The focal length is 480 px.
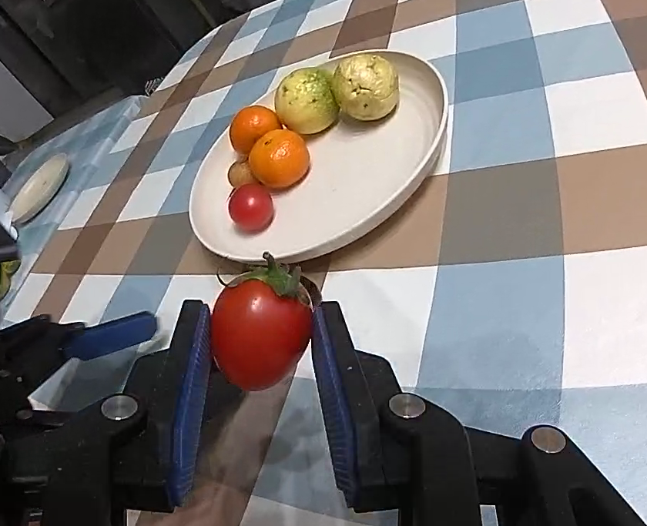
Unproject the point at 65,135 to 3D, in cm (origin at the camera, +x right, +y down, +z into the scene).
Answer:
(-77.5, -37.3, 123.8)

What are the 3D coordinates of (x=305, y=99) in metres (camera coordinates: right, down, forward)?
(-0.012, -0.120, 0.335)

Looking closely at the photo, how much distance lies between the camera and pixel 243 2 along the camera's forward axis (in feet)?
8.014

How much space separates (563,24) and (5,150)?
2.310 meters

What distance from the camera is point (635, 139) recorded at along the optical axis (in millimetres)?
224

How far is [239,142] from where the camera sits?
36.1 cm

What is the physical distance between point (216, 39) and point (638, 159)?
65.4 centimetres

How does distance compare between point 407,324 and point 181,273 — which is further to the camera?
point 181,273

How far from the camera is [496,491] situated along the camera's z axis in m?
0.074

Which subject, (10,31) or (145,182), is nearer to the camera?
(145,182)

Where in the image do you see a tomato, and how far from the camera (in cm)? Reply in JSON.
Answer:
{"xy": [260, 339], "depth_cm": 12.2}

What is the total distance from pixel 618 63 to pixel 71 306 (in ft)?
1.637

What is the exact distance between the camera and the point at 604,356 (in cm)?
17.7

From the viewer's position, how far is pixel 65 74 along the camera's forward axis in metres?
2.688

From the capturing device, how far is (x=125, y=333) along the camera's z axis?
228 mm

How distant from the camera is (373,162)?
31.8cm

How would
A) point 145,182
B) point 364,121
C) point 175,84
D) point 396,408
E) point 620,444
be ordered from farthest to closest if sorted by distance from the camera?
point 175,84
point 145,182
point 364,121
point 620,444
point 396,408

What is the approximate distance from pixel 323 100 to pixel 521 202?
0.557 ft
